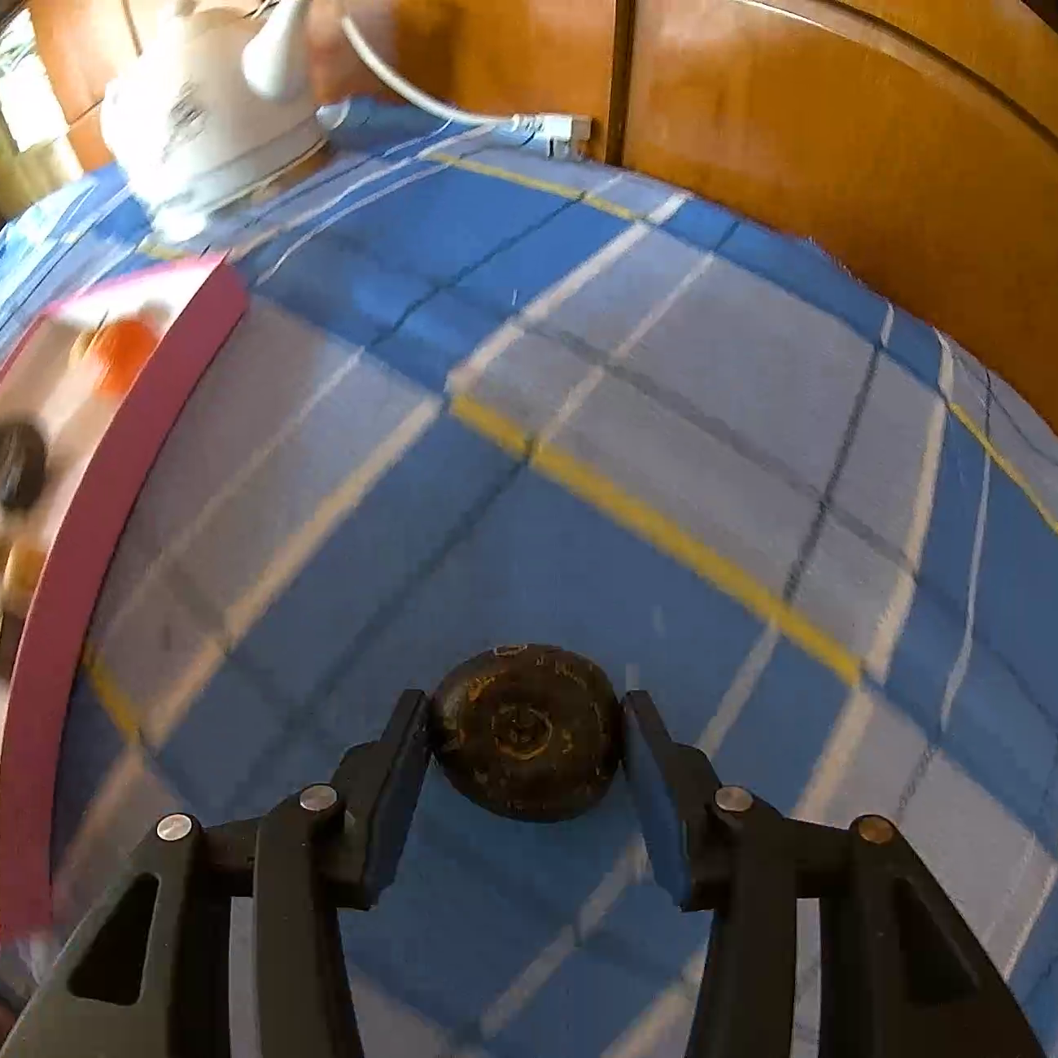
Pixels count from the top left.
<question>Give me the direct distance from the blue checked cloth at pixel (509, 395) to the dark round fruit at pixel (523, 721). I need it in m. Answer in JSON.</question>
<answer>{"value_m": 0.110}</answer>
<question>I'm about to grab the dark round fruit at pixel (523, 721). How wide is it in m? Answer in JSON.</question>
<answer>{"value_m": 0.042}</answer>
